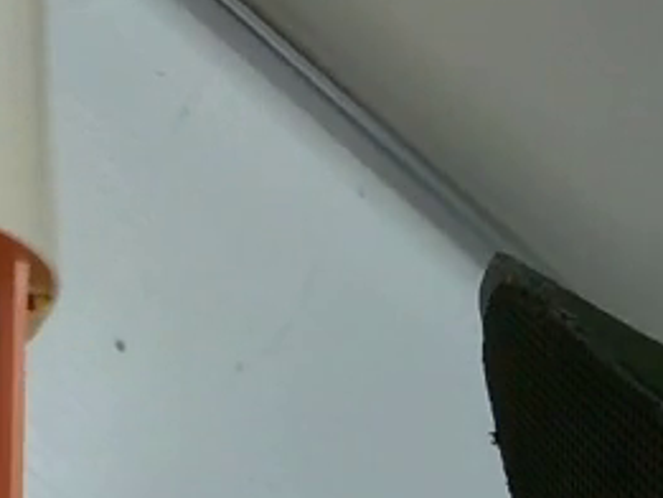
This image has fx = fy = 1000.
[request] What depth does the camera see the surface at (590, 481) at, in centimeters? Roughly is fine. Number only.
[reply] 11
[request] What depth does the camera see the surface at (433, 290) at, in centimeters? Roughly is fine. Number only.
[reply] 68
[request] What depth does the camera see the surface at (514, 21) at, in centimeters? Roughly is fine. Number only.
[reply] 62
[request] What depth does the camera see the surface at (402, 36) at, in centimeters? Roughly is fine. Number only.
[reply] 66
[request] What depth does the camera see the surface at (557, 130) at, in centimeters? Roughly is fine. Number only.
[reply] 66
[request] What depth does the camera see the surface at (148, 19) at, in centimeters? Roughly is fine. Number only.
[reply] 64
